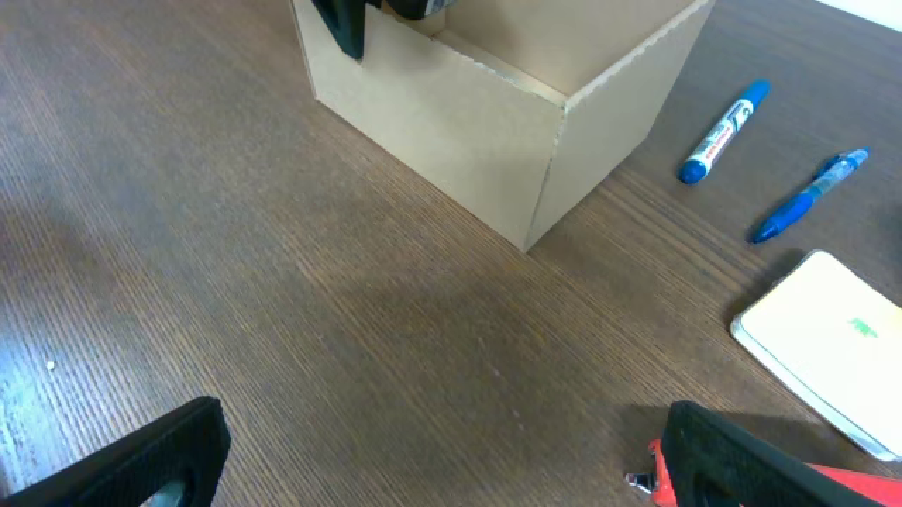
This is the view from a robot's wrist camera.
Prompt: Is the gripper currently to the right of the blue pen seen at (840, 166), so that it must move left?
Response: no

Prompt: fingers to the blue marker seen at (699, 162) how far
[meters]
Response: I'd put it at 0.270 m.

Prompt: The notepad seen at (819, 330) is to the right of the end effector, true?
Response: yes

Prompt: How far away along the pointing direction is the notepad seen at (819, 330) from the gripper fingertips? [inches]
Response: 4.6 in forward.

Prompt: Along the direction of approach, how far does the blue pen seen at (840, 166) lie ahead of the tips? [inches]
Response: 9.1 in ahead.

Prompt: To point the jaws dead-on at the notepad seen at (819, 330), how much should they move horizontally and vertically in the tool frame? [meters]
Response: The gripper should go 0.183 m right and 0.056 m down.

